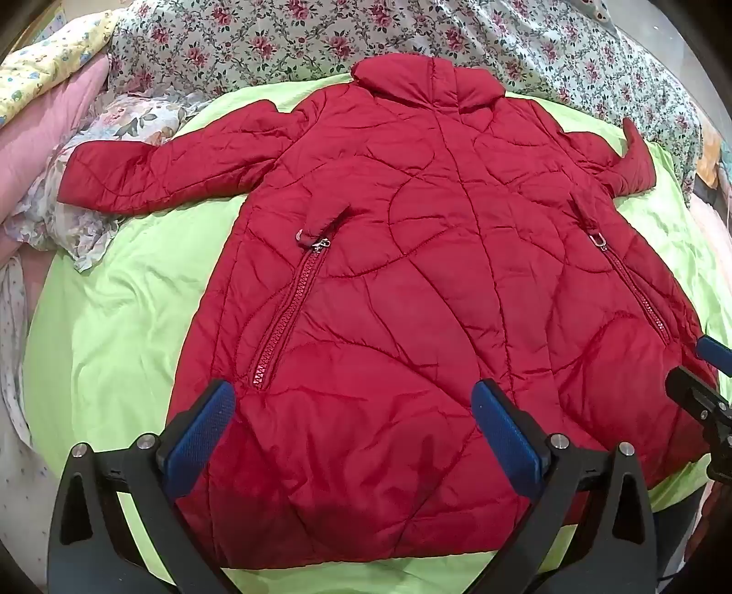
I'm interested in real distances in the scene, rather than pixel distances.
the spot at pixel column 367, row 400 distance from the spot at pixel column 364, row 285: 3.5 inches.
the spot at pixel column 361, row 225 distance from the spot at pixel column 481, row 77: 15.3 inches.
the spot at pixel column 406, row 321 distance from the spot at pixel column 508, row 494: 5.9 inches.
